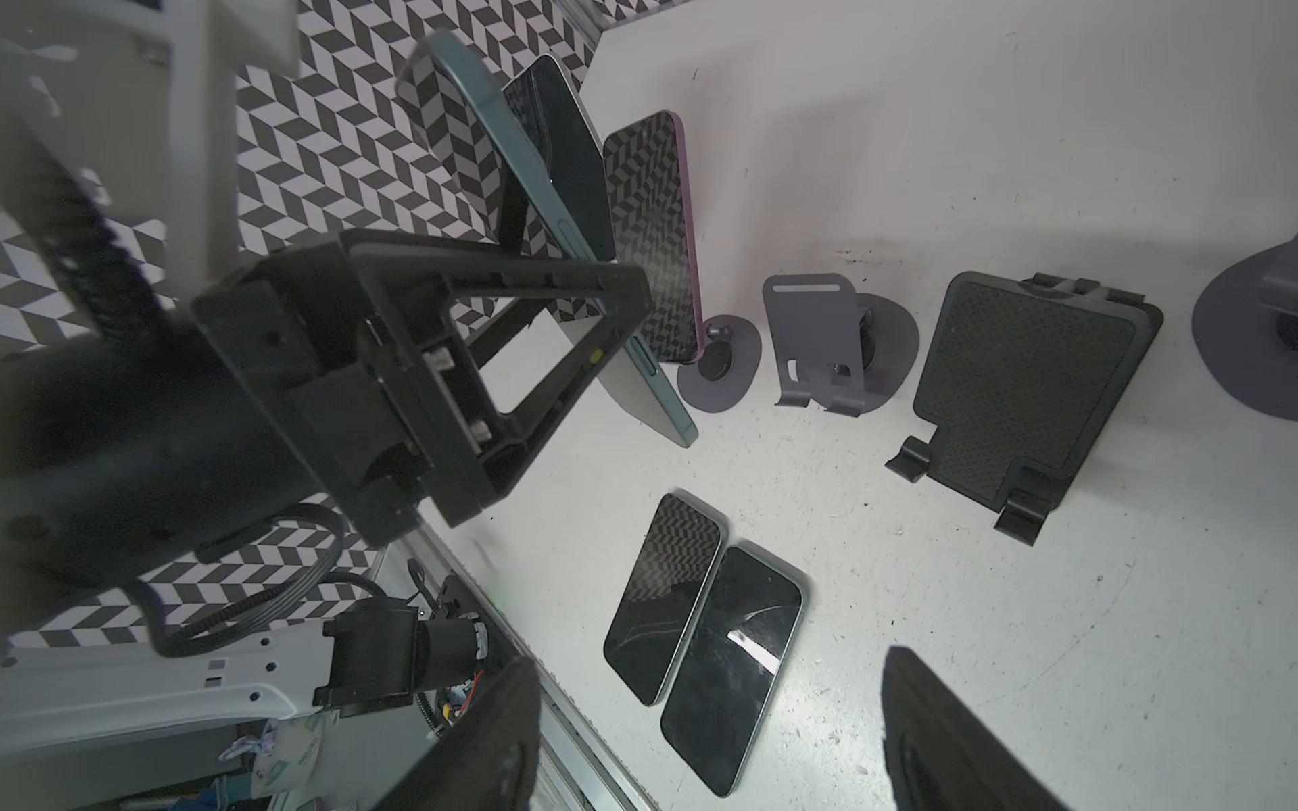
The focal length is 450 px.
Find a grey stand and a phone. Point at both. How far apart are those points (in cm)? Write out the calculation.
Grey stand: pixel (845, 336), depth ~ 25.7 cm
Phone: pixel (687, 536), depth ~ 36.0 cm
Gap across the image ~ 15.9 cm
Depth gap = 36.0 - 25.7 = 10.3 cm
Distance = sqrt(gap across the image**2 + depth gap**2) = sqrt(15.9**2 + 10.3**2) = 18.9 cm
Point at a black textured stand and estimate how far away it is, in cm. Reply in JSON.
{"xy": [1038, 347], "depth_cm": 17.7}
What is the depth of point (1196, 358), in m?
0.223
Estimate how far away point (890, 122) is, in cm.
35.2
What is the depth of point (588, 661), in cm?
39.7
